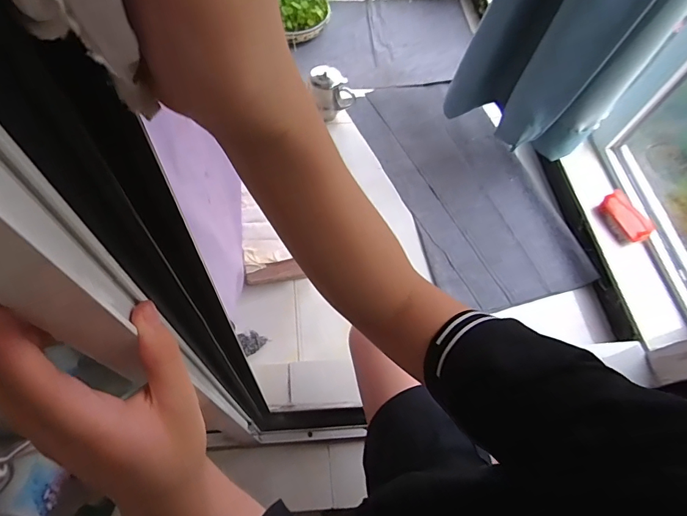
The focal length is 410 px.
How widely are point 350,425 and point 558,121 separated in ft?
2.68

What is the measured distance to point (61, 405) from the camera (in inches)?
5.89

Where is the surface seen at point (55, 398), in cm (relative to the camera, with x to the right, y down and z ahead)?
(-11.0, 5.4, 14.8)

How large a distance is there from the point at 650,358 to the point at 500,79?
67.6 centimetres

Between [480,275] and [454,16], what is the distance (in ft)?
3.00

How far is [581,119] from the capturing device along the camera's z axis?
95.4 centimetres

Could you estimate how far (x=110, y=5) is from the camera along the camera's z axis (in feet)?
0.28

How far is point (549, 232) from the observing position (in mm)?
1108

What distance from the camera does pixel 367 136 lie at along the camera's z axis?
1.28m

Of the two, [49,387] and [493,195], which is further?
[493,195]

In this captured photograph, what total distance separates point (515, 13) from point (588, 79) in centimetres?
20.3

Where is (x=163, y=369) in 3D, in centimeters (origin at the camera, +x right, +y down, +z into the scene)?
(-8.6, 5.3, 19.1)

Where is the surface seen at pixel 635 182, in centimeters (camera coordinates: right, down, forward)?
(69.6, -18.1, 106.7)

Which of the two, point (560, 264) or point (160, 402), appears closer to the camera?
point (160, 402)

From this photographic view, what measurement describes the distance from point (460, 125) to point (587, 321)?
25.20 inches

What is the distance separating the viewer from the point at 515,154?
1.21 metres

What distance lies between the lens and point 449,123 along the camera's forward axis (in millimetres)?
1274

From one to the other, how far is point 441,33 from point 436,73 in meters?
0.17

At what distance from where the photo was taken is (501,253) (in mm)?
1092

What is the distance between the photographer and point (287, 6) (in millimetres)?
1326

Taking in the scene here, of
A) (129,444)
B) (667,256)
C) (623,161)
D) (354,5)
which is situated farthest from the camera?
(354,5)

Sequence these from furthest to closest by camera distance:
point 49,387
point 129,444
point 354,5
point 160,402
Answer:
point 354,5, point 160,402, point 129,444, point 49,387

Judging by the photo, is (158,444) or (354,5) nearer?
(158,444)
